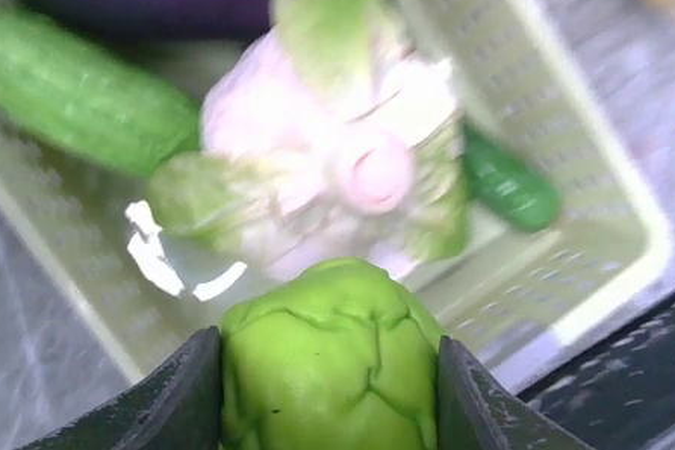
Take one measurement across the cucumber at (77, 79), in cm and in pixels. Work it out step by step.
Actual size: about 4.4 cm
Edge pixels: (44, 141), (96, 45)
Size in the image = sqrt((96 - 44)^2 + (141 - 45)^2) = 109 px
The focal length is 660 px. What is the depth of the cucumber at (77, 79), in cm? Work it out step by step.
Distance = focal length * actual size / size in the image = 660 * 4.4 / 109 = 26.6 cm
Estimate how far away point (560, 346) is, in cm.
26.5
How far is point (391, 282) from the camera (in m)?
0.150
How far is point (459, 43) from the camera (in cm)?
31.1
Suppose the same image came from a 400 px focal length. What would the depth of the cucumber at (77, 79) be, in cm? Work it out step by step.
Distance = focal length * actual size / size in the image = 400 * 4.4 / 109 = 16.1 cm
